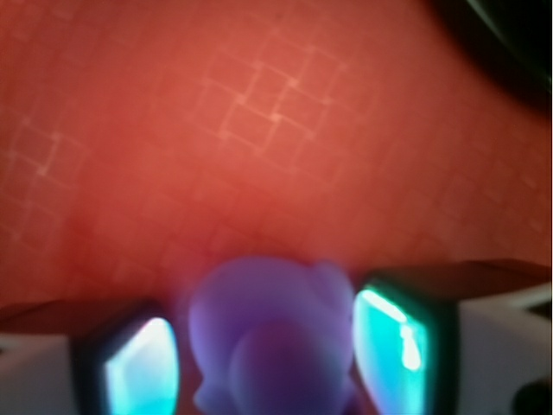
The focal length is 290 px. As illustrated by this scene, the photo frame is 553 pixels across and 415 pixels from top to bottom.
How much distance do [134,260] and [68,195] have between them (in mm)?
20

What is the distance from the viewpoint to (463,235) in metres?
0.066

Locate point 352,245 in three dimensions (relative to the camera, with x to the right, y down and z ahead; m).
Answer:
(0.020, 0.008, 0.065)

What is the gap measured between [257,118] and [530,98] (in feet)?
0.231

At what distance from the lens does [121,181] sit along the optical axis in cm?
6.1

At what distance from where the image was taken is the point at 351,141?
63mm

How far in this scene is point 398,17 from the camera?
62 mm

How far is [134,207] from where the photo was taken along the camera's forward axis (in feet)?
0.202

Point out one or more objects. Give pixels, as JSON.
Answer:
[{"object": "duck", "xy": [272, 336]}]

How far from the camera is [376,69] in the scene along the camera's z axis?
0.062 metres

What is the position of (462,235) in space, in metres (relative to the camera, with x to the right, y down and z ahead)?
(0.048, 0.006, 0.066)

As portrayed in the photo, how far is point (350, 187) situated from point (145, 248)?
0.048 meters

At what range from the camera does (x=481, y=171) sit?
0.065 metres

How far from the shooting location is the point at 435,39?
0.062 m

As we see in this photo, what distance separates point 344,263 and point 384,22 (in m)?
0.056
